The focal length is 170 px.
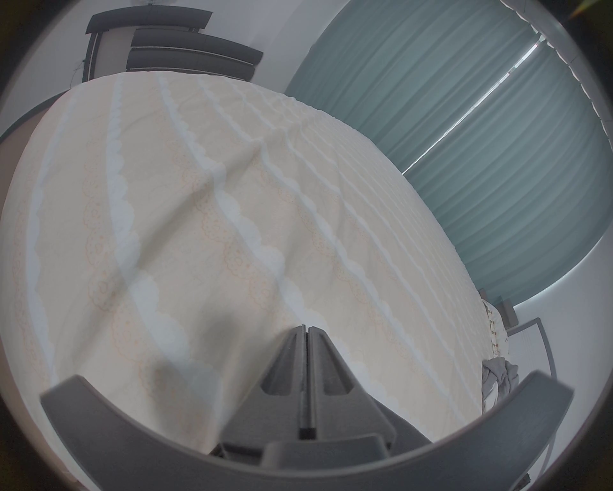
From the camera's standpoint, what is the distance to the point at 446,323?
0.24 metres

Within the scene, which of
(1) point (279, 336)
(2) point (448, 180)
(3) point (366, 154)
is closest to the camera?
(1) point (279, 336)

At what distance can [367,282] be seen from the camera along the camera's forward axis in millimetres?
166

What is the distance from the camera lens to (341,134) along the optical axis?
518mm

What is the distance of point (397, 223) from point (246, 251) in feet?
1.05

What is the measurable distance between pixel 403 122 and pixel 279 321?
1661 mm

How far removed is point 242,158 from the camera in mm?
157

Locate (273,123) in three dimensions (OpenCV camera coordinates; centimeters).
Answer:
(-5.7, -21.8, 25.2)

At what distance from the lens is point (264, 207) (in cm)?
14.0

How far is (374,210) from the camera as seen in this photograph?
281 mm

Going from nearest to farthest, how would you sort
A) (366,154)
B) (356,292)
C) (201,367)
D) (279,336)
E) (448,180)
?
(201,367) → (279,336) → (356,292) → (366,154) → (448,180)

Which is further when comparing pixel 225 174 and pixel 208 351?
pixel 225 174

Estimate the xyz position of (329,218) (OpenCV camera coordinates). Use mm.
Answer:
(27, -31, 185)

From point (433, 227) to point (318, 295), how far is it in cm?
75.7

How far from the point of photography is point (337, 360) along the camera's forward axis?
6.5 centimetres

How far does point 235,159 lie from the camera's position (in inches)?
5.92

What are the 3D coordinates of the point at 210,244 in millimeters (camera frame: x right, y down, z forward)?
(-61, -1, 98)

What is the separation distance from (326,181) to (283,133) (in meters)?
0.12

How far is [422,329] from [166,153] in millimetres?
355

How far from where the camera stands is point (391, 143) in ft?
3.90

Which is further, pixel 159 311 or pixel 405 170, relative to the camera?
pixel 405 170

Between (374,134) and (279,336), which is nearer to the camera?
(279,336)

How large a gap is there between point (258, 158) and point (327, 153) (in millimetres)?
185
